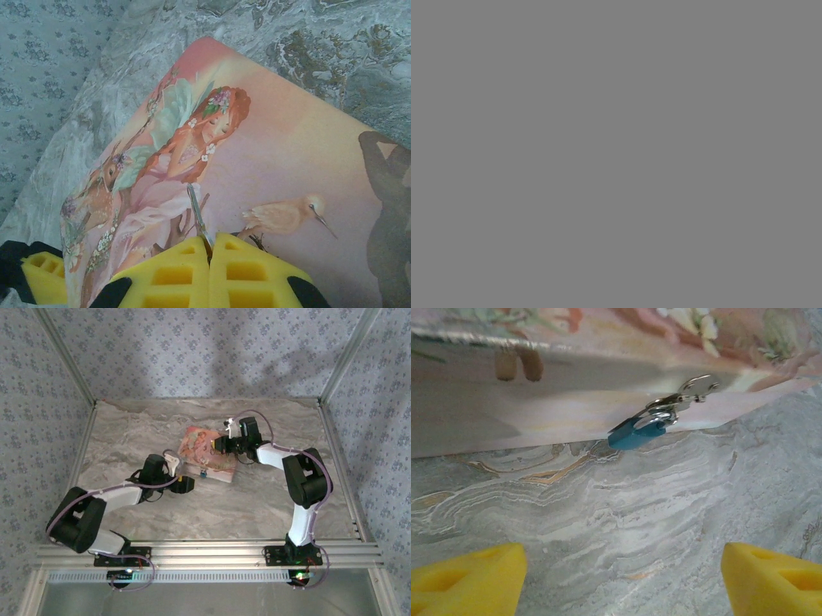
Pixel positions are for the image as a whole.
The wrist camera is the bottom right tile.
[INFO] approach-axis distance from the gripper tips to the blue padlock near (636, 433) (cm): 5.8
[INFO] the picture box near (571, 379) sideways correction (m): left by 0.016
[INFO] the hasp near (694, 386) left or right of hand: right
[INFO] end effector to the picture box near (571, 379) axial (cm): 1.4
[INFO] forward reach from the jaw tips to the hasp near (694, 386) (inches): 1.7
